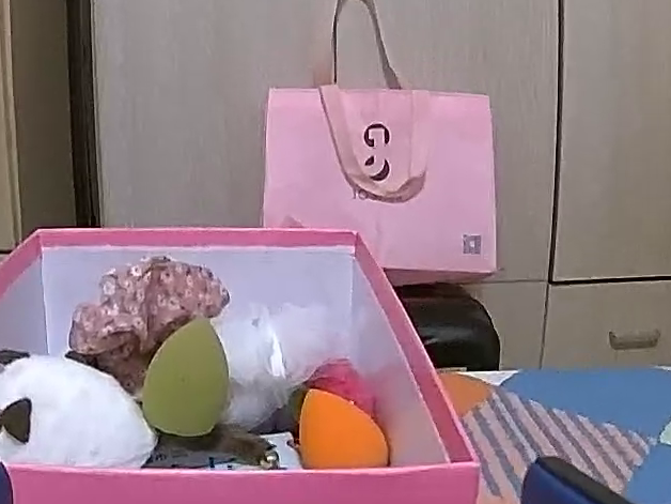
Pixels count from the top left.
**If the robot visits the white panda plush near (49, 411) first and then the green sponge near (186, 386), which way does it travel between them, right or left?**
right

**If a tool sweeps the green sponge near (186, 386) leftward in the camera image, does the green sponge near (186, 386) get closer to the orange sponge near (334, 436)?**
no

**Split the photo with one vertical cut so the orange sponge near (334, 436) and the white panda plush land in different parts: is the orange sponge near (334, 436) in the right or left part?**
right

